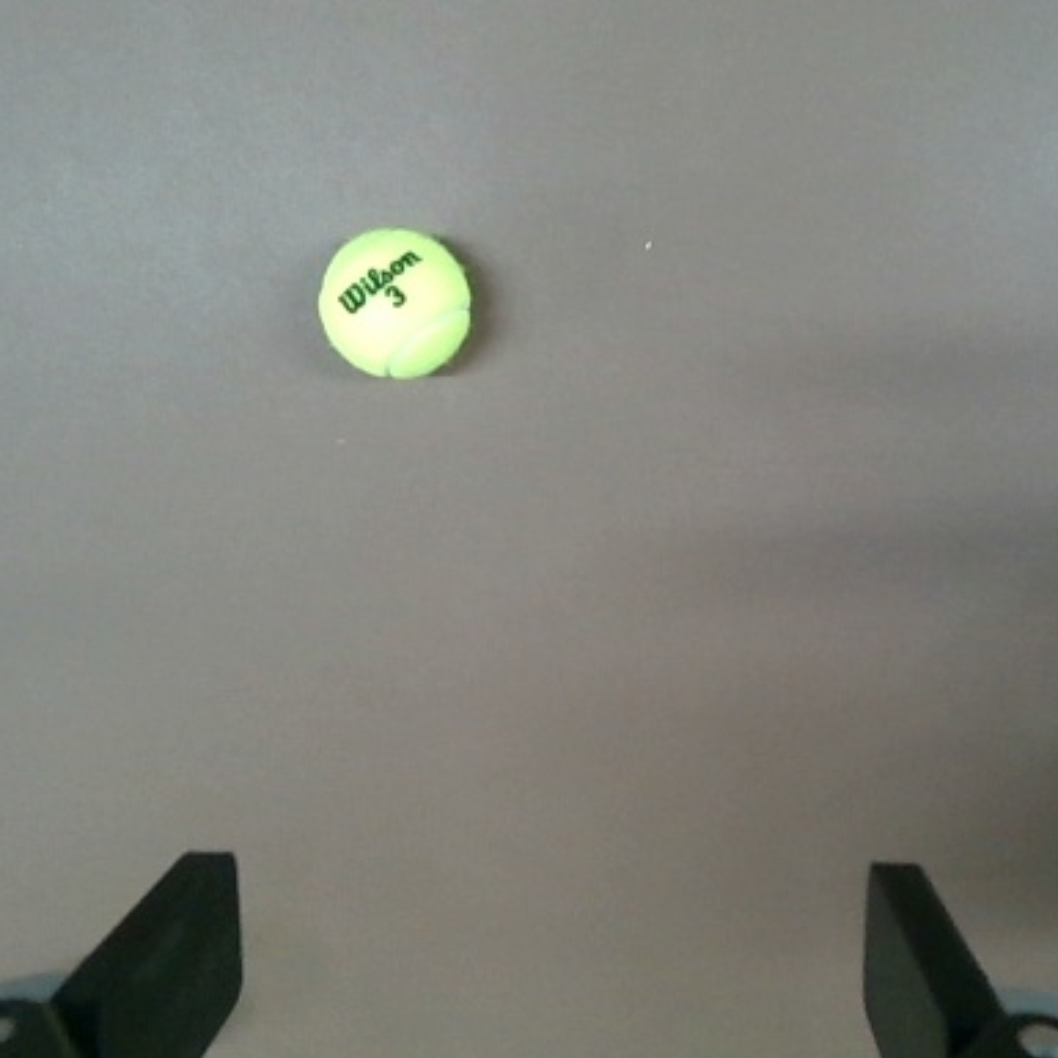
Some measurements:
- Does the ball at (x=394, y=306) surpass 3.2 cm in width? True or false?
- true
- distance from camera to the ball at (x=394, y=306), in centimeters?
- 46.8 cm
